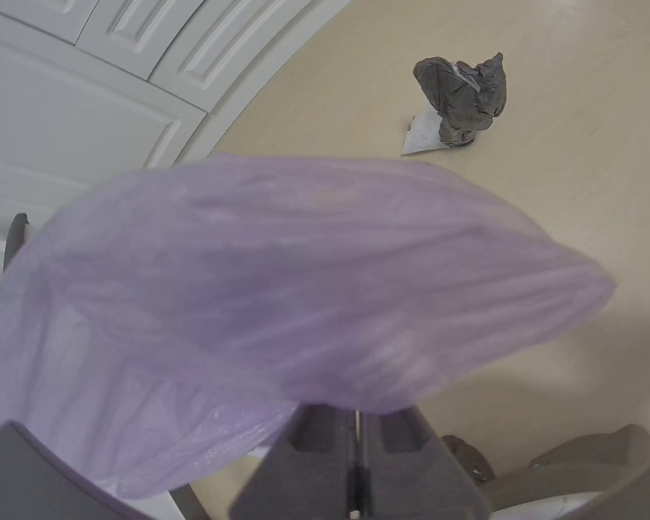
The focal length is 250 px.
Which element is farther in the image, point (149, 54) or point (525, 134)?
point (149, 54)

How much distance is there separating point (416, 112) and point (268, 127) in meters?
0.360

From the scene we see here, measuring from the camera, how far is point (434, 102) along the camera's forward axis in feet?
0.761

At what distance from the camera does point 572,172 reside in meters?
0.233

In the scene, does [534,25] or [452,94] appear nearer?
[452,94]

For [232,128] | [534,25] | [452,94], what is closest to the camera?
[452,94]

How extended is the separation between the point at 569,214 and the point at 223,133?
0.808 meters

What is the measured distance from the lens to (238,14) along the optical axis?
1.232 ft

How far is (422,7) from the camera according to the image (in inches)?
13.49

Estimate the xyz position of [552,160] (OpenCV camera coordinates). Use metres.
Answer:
(0.315, -0.130, 0.248)

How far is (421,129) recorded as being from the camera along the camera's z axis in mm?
306

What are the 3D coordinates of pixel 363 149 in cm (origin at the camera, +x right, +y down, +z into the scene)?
(6.6, -19.3, 41.2)

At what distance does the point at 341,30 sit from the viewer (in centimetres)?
45.1

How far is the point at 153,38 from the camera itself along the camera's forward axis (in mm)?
337

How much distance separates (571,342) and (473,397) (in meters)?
0.156

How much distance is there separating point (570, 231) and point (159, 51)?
80.0cm

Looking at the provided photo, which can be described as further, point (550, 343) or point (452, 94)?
point (550, 343)

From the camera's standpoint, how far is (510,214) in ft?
0.930

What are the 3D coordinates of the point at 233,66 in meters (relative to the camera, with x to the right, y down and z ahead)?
(-0.234, -0.451, 0.482)

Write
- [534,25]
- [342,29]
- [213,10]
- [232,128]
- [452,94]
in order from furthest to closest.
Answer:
[232,128]
[342,29]
[213,10]
[534,25]
[452,94]

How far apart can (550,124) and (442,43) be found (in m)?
0.251

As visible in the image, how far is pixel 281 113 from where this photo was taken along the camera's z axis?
0.531m

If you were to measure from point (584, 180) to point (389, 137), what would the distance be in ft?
1.021
